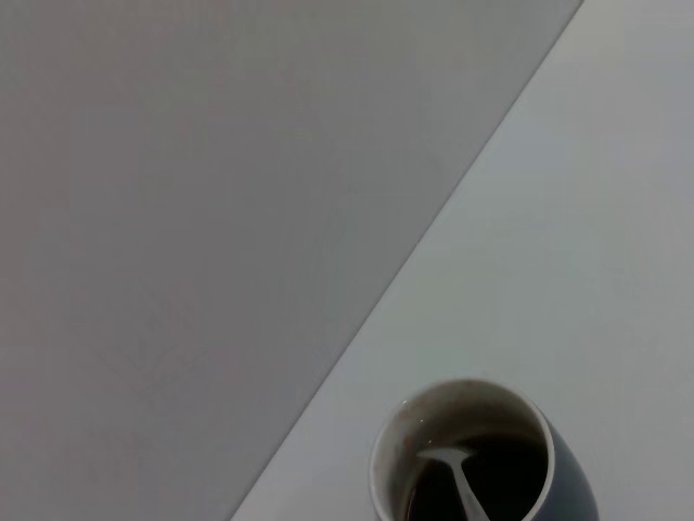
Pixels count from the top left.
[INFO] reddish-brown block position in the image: Not in the image.
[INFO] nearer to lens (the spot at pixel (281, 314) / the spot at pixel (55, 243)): spot at pixel (55, 243)
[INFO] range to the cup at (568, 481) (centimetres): 27
